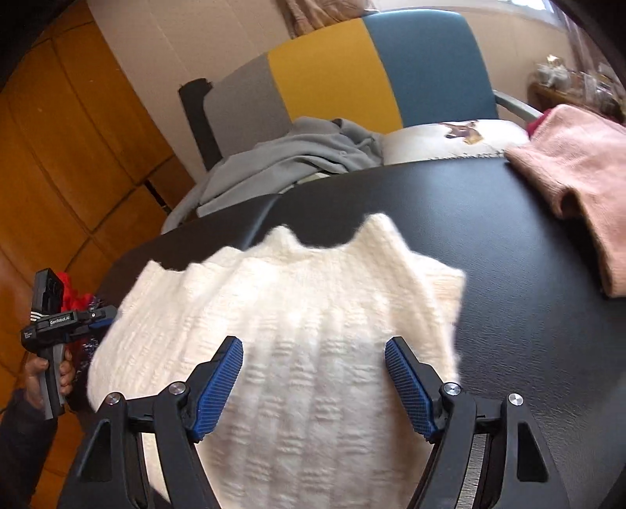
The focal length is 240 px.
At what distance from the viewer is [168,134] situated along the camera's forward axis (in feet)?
3.48

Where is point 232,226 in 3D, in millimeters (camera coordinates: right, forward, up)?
(-140, 408, 88)

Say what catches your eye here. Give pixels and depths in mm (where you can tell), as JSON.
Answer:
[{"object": "cream knitted sweater", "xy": [297, 337], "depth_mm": 166}, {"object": "white cushion", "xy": [450, 141], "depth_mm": 455}, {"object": "black padded table", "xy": [509, 243], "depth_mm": 169}, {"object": "folded pink garment", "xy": [579, 176]}]

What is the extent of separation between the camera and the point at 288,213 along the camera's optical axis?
352 mm

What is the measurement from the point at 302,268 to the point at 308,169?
509 millimetres

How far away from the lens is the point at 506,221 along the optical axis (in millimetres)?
184

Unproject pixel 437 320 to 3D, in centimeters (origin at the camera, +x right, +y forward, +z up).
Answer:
(7.7, 13.2, -2.7)

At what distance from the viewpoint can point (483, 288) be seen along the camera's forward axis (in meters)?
0.16

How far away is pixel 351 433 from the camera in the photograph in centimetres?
11.6

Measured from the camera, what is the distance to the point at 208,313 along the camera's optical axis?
0.703 ft

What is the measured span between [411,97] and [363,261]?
0.74 metres

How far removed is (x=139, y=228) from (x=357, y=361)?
1.24m

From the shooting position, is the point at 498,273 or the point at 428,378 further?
the point at 498,273

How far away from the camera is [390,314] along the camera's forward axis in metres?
0.15

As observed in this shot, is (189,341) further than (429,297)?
Yes

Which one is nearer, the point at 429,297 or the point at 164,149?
the point at 429,297

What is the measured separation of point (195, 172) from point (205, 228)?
1.07 m

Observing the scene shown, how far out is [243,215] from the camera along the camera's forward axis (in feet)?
1.37
